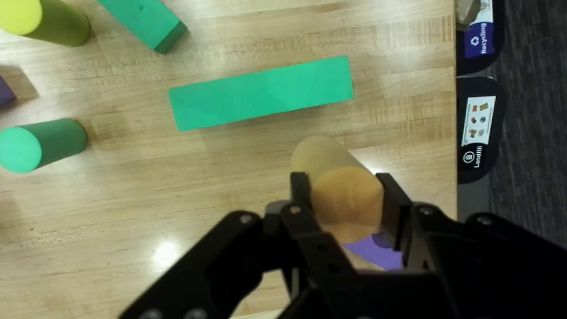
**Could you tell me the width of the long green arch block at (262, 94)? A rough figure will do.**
Around 36 millimetres, I'd say.

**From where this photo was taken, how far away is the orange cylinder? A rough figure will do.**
The camera is 150 millimetres from the orange cylinder.

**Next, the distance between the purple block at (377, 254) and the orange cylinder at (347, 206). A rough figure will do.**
Looks like 231 millimetres.

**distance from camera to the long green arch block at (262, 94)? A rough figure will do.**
The camera is 269 millimetres from the long green arch block at (262, 94).

